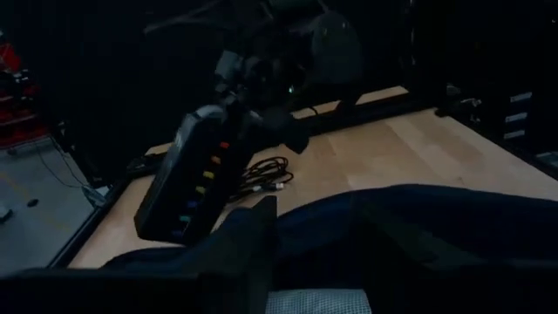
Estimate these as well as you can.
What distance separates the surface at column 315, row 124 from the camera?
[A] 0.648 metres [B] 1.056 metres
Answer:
A
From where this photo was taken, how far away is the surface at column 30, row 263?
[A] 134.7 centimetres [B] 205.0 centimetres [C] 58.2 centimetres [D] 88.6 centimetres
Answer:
B
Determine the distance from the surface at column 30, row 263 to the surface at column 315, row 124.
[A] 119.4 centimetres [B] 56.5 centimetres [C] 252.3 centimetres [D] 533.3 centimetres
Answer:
C
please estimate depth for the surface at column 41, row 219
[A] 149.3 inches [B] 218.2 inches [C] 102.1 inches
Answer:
C
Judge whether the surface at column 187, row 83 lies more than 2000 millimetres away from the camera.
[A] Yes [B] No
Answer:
B
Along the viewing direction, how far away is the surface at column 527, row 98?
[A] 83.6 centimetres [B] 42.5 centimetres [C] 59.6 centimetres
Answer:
C
